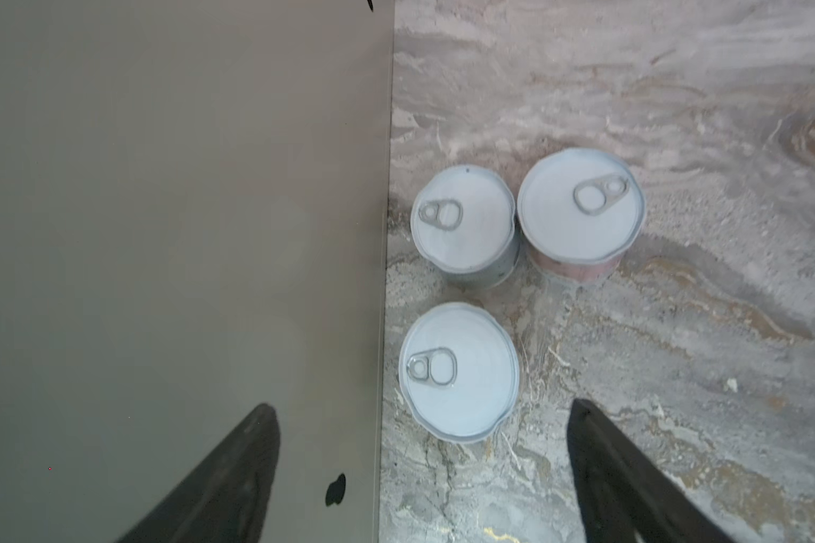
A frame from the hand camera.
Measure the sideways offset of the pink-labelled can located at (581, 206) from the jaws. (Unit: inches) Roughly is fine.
right by 4 in
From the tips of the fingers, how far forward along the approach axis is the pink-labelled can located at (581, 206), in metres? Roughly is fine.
~0.14 m
